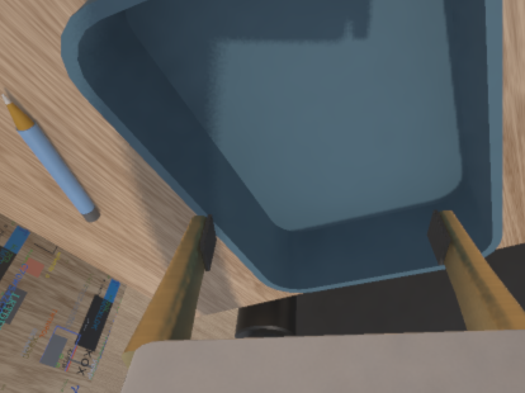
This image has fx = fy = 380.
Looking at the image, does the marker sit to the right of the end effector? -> No.
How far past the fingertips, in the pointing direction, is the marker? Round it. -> About 14 cm.
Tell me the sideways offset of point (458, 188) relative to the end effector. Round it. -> 13 cm right.
